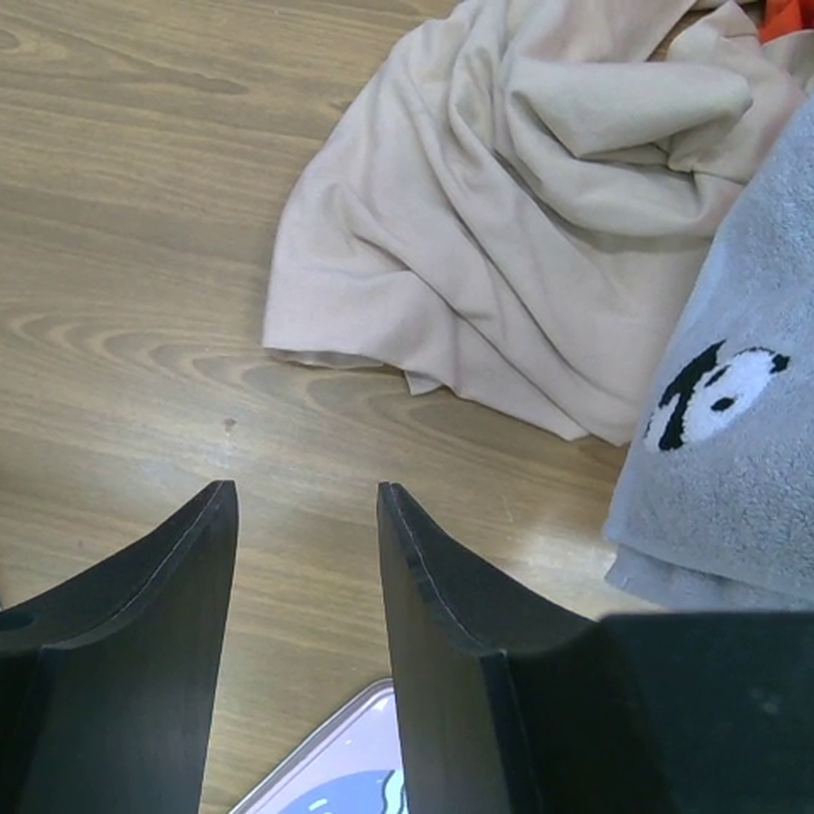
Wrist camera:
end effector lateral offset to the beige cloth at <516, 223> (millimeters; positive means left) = -101
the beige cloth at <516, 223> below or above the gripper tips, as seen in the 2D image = above
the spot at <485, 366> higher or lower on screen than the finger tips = higher
